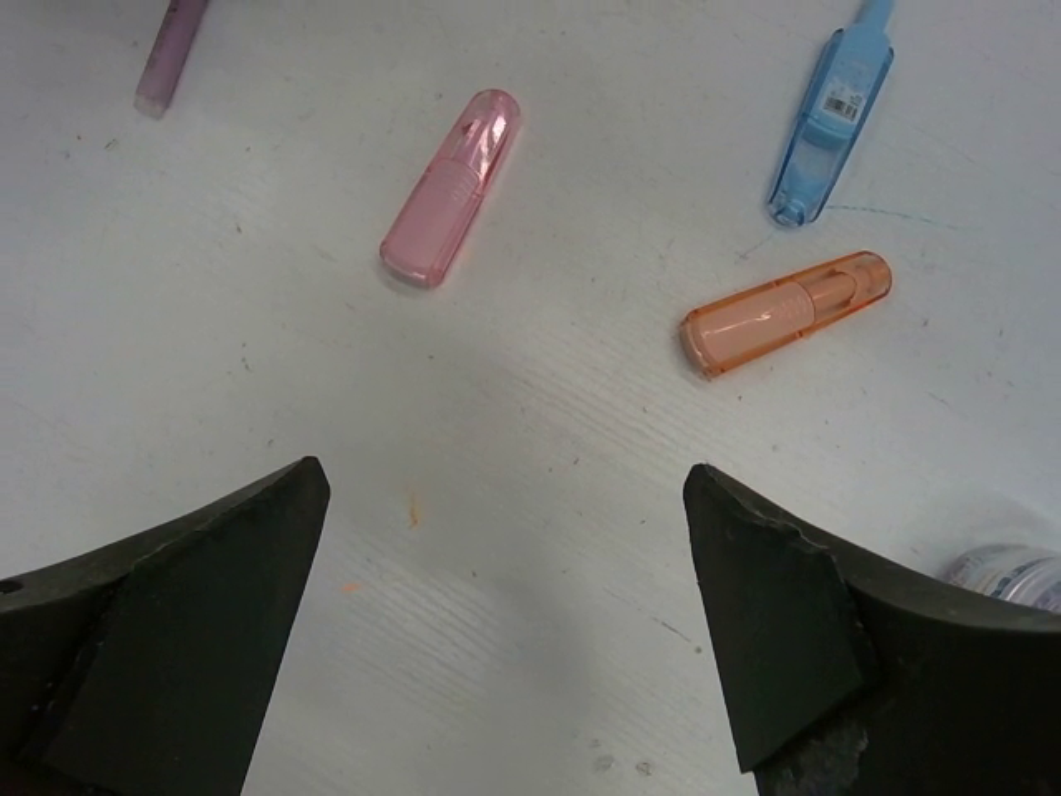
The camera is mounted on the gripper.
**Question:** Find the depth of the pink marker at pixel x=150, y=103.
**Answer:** approximately 27.1cm

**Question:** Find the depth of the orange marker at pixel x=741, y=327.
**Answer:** approximately 24.6cm

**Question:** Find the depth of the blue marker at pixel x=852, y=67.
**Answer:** approximately 25.6cm

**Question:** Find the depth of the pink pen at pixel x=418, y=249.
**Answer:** approximately 25.1cm

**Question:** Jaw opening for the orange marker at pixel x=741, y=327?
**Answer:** approximately 2.4cm

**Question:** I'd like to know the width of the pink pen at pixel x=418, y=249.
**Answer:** approximately 2.5cm

